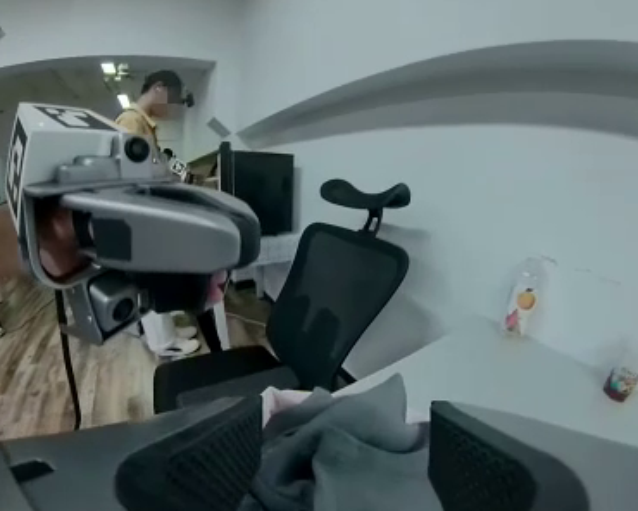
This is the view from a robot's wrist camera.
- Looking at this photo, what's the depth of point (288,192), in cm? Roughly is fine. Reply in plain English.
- Point (288,192) has a depth from the camera of 158 cm.
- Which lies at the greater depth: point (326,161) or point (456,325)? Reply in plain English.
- From the camera's viewpoint, the farther of point (326,161) and point (456,325) is point (326,161).
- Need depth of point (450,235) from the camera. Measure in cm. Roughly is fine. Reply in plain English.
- In this image, the depth of point (450,235) is roughly 80 cm.
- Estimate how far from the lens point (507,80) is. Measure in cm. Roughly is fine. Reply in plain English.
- In camera coordinates, point (507,80) has a depth of 56 cm.
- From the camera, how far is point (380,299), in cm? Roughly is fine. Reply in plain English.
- The range from the camera to point (380,299) is 73 cm.
